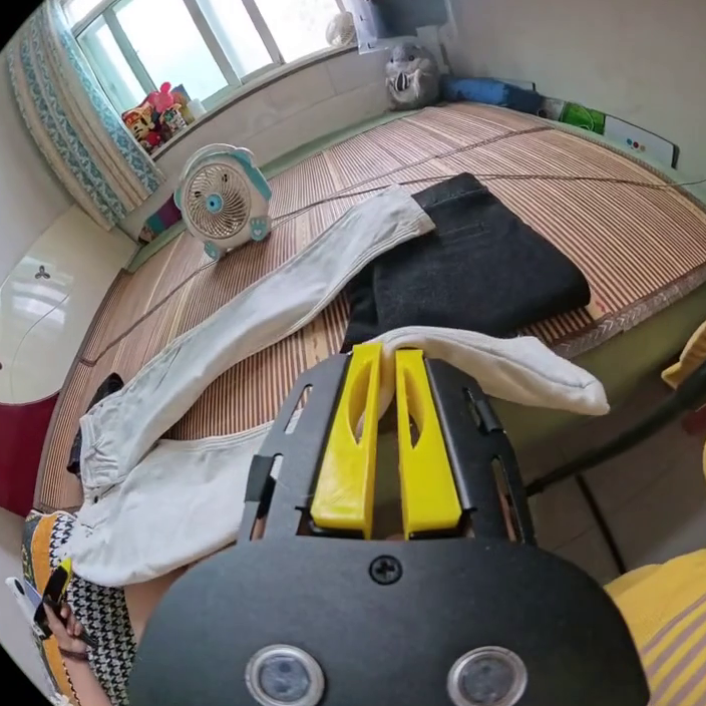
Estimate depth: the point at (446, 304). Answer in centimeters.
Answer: 38.6 cm
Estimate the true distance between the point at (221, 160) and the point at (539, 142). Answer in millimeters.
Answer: 1009 mm
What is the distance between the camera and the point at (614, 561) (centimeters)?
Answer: 44.1 cm
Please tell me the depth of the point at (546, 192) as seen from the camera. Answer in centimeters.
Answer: 49.1 cm
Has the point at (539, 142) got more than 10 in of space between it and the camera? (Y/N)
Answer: Y
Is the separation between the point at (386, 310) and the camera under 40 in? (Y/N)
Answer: Y
